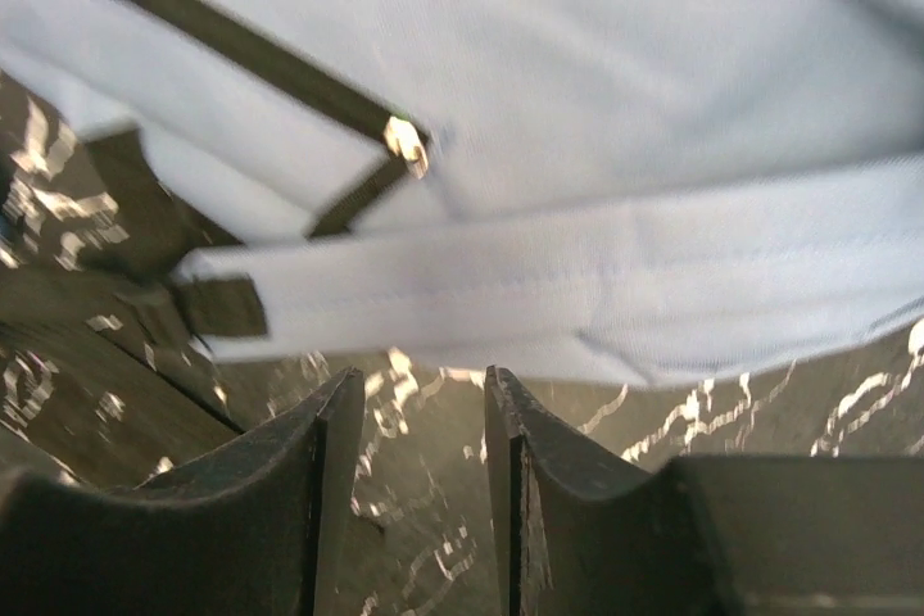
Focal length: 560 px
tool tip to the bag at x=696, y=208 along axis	5.7 centimeters
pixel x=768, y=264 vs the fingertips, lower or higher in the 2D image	higher
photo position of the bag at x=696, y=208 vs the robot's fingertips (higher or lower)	higher
